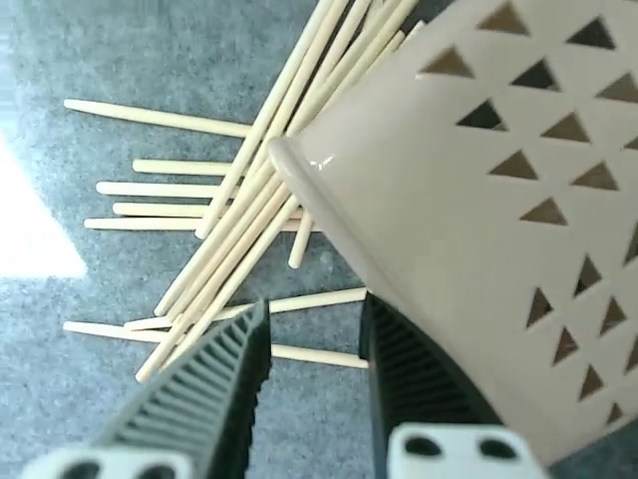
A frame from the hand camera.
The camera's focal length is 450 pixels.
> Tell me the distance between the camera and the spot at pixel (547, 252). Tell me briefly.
It's roughly 0.130 meters from the lens.
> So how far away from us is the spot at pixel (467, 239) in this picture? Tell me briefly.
I'd say 0.128 meters.
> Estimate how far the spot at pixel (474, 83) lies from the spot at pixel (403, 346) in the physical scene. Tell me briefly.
About 0.071 meters apart.
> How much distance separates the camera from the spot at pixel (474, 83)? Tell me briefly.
It's 0.120 meters away.
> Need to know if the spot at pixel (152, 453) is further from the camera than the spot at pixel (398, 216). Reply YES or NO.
NO
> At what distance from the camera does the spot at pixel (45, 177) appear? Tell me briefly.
Roughly 0.207 meters.
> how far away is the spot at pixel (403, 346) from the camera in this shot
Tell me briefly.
Looks like 0.107 meters.
